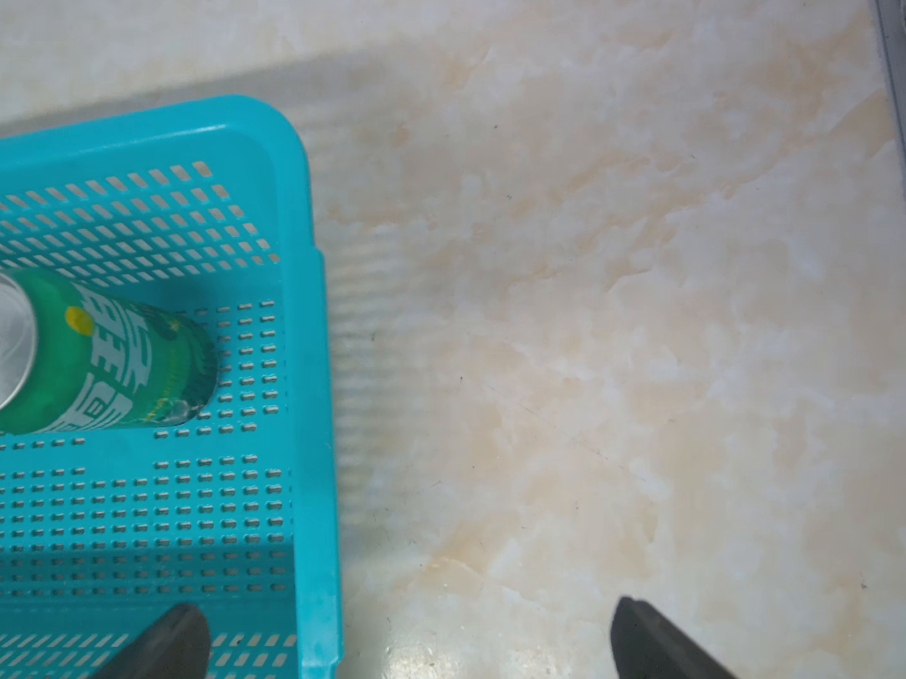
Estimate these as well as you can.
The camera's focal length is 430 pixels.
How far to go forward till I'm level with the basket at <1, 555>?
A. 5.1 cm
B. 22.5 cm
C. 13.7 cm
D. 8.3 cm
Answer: C
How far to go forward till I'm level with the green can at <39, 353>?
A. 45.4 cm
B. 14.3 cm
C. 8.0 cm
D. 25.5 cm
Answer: C
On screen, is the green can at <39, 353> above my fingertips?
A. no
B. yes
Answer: B
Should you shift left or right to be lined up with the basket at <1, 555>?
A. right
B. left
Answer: B
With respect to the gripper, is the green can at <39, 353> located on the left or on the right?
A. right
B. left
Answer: B
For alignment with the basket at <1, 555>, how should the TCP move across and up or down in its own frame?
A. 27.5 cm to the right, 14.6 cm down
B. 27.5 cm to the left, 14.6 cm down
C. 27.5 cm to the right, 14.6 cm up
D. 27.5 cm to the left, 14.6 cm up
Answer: B
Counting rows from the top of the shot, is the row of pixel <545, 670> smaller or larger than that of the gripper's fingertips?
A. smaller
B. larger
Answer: B
